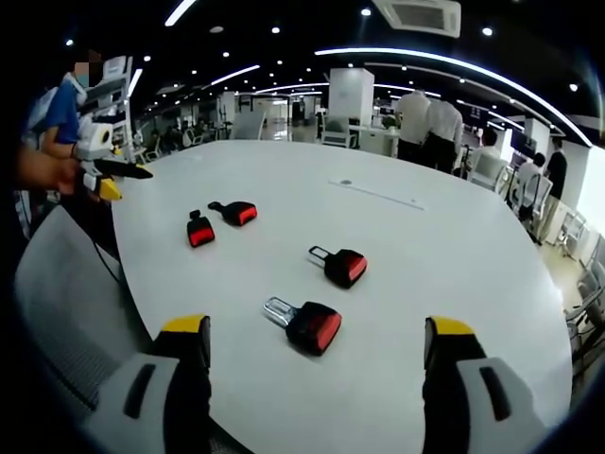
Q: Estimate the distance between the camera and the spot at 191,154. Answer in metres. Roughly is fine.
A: Roughly 1.15 metres.
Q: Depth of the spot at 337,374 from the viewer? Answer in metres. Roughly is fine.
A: Roughly 0.16 metres.
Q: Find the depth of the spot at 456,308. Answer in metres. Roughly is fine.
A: Roughly 0.22 metres.
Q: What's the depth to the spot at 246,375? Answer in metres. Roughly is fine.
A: Roughly 0.16 metres.
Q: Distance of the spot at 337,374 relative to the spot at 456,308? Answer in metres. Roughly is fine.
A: Roughly 0.19 metres.
